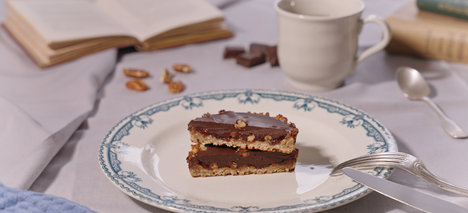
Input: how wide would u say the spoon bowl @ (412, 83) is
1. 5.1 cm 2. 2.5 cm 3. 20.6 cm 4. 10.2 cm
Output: 2
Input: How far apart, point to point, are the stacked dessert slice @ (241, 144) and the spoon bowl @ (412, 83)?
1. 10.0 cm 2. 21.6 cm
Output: 2
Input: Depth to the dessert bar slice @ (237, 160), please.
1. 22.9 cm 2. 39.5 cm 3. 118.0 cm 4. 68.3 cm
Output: 2
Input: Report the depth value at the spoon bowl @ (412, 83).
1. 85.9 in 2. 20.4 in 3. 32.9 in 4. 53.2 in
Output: 2
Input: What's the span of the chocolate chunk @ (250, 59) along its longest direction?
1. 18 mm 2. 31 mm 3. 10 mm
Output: 2
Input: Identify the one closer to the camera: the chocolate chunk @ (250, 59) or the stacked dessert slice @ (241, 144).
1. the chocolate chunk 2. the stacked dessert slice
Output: 2
